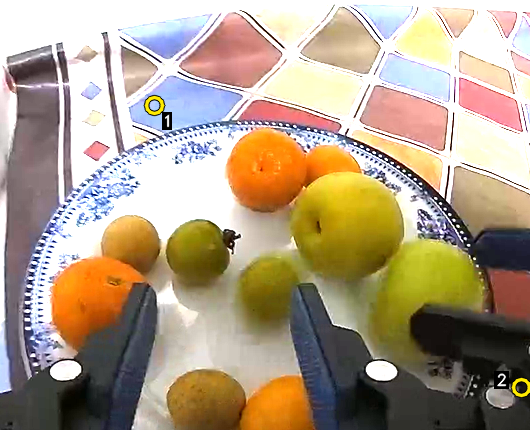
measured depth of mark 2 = 89 millimeters
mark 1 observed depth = 283 millimeters
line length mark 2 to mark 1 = 277 millimeters
